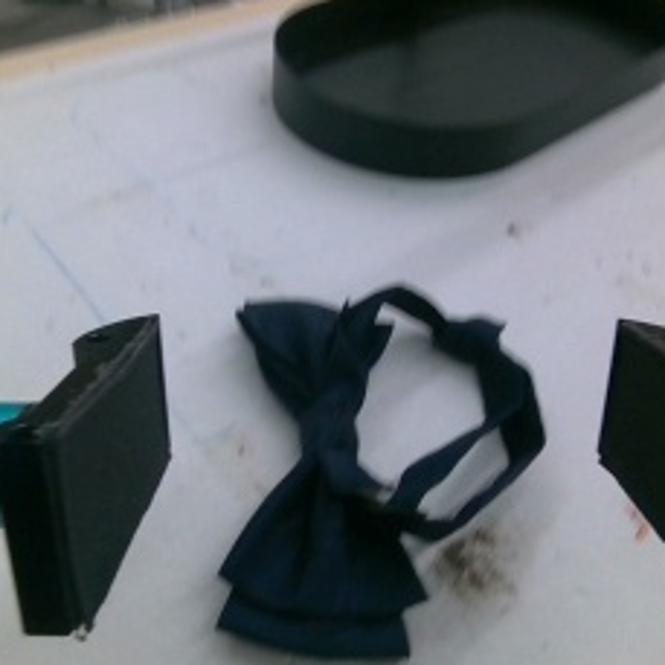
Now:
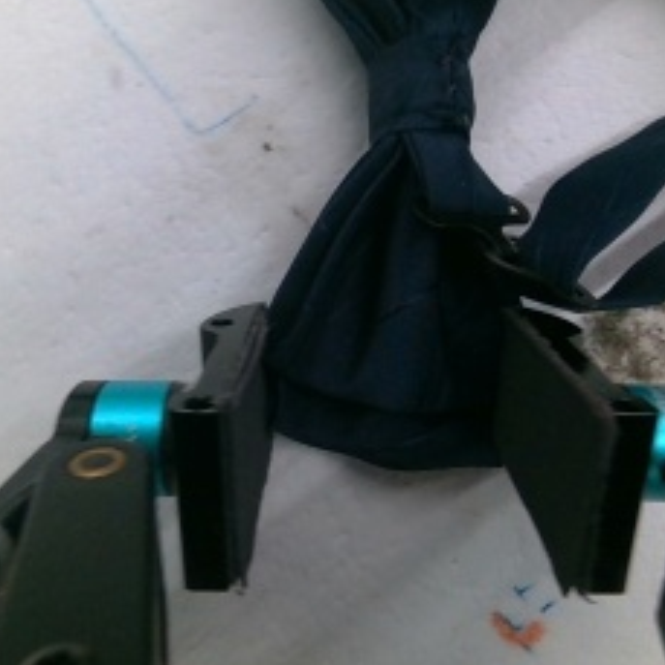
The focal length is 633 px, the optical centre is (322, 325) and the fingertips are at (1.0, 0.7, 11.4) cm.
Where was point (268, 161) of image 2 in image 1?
[242, 458]
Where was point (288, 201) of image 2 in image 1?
[253, 481]
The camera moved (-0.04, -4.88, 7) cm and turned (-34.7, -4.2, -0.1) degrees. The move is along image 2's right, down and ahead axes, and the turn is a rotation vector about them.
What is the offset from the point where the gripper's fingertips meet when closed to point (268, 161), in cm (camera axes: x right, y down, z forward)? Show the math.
Match in image 1: (242, 458)
Lens distortion: small
Without the rotation = (242, 458) rotated by (34.7, 4.2, 0.1) degrees = (287, 59)
Parallax in y = 59 - 161 = -102 px
Pixels from centre = 59 - 325 = -266 px
Depth = (focal length * move down - pixels from centre * move ahead) / parallax = (633 * (-4.88) - (-266) * 7) / (-102) = (-3089.04 - (-1862)) / (-102) = -1227.04 / (-102) = 12.0 cm
Right of the camera = (x - centre x) * depth / focal length = (268 - 322) * 12.0 / 633 = -1.0 cm
Down from the camera = (y - centre y) * depth / focal length = (161 - 325) * 12.0 / 633 = -3.1 cm
Offset = (right, down, depth) - fingertips = (-1.0, -3.1, 12.0) - (1.0, 0.7, 11.4) = (-2.0, -3.8, 0.6) cm
Between the fingers? no
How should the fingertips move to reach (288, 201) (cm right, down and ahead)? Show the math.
Match in image 1: (253, 481)
Lens distortion: small
Without the rotation = (253, 481) rotated by (34.7, 4.2, 0.1) degrees = (299, 84)
Parallax in y = 84 - 201 = -117 px
Pixels from centre = 84 - 325 = -241 px
Depth = (focal length * move down - pixels from centre * move ahead) / parallax = (633 * (-4.88) - (-241) * 7) / (-117) = (-3089.04 - (-1687)) / (-117) = -1402.04 / (-117) = 12.0 cm
Right of the camera = (x - centre x) * depth / focal length = (288 - 322) * 12.0 / 633 = -0.6 cm
Down from the camera = (y - centre y) * depth / focal length = (201 - 325) * 12.0 / 633 = -2.4 cm
Offset = (right, down, depth) - fingertips = (-0.6, -2.4, 12.0) - (1.0, 0.7, 11.4) = (-1.6, -3.1, 0.6) cm
Between the fingers? no
